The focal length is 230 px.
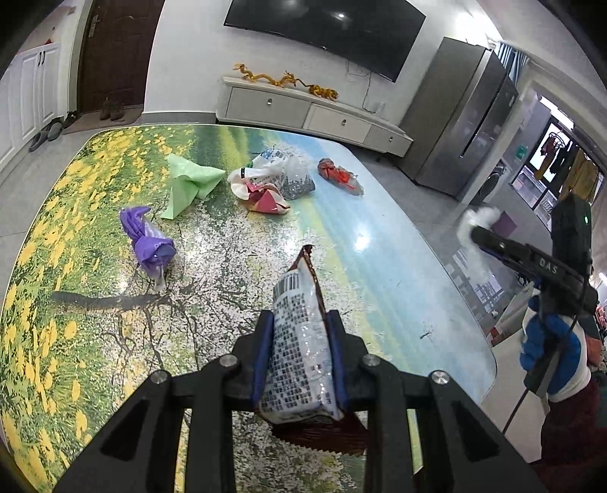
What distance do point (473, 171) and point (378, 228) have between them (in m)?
2.92

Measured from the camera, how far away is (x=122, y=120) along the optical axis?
1246mm

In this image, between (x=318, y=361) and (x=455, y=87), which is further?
(x=455, y=87)

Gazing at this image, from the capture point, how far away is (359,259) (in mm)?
268

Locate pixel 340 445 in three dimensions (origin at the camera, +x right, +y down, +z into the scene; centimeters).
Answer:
(1.7, 7.9, 7.2)

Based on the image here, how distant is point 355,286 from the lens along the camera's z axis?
9.36 inches

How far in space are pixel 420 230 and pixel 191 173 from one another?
1.54 m

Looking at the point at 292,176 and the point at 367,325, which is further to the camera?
the point at 292,176

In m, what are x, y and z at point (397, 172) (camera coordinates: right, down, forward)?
(0.981, -0.844, 2.111)

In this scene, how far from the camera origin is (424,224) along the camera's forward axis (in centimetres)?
153.2

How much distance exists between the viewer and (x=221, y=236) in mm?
224

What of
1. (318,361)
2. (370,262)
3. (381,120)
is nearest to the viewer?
(318,361)

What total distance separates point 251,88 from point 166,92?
2.278ft

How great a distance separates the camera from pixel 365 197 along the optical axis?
0.38 meters

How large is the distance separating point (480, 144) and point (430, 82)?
2.900ft

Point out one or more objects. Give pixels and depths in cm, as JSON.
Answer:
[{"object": "snack wrapper", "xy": [304, 341], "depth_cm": 8.9}, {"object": "table", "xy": [398, 258], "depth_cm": 29.7}]

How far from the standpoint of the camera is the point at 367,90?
169.2cm

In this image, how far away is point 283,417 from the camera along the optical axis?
0.242 ft
